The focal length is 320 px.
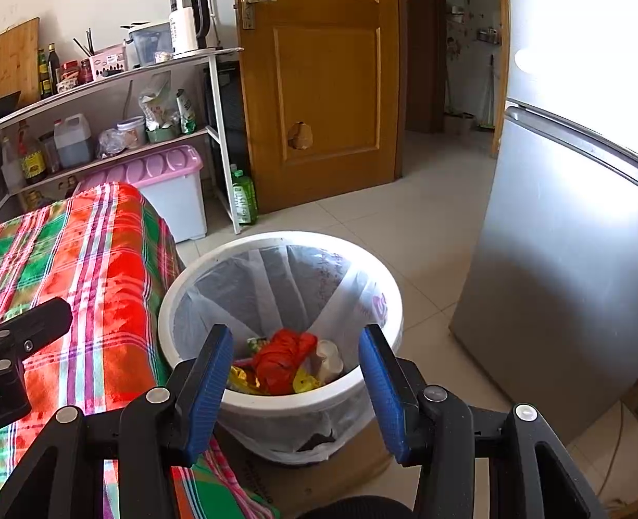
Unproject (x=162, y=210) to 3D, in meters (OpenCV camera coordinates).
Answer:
(-0.578, -0.181, 1.084)

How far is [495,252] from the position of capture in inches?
23.75

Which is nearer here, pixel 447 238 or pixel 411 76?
pixel 447 238

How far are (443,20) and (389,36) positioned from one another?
1.562m

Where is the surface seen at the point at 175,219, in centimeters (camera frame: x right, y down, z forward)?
(-54.6, -15.2, 113.1)

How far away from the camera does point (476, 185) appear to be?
170.0cm

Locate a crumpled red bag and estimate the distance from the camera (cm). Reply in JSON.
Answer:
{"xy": [285, 354], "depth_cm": 35.3}

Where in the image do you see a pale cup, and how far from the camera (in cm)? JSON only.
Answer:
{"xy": [329, 357], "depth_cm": 39.6}

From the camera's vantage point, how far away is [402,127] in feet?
4.939

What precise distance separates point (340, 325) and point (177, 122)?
1.165 metres

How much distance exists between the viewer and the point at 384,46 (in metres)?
1.205

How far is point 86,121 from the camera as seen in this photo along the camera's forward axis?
0.970m

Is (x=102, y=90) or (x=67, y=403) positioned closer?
(x=67, y=403)

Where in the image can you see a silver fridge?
(582,242)

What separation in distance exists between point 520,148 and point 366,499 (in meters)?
0.575

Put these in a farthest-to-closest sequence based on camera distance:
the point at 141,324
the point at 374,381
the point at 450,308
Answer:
the point at 450,308
the point at 141,324
the point at 374,381

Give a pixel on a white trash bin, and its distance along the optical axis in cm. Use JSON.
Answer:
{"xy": [350, 263], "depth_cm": 37.7}

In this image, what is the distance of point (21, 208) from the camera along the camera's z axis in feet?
3.187

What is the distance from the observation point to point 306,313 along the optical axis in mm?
450

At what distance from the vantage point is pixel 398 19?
114.9 cm

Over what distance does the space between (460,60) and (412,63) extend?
2.632ft
